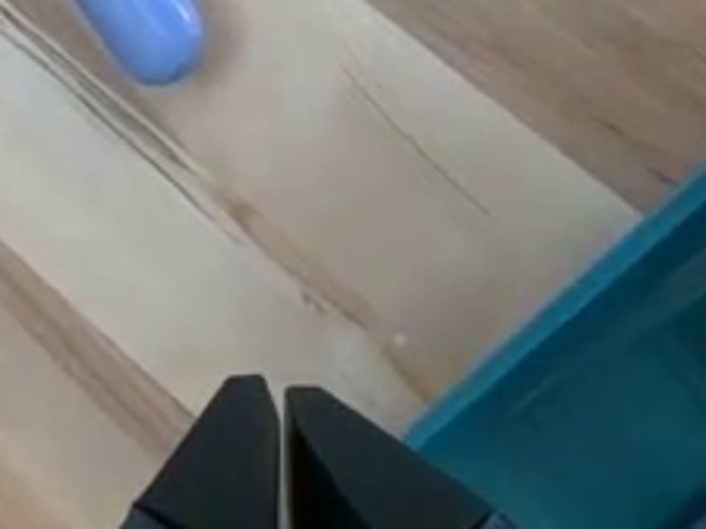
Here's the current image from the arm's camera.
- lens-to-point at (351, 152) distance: 18.8 cm.
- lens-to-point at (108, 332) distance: 21.0 cm.
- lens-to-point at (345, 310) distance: 19.5 cm.
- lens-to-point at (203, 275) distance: 20.1 cm.
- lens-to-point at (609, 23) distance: 17.2 cm.
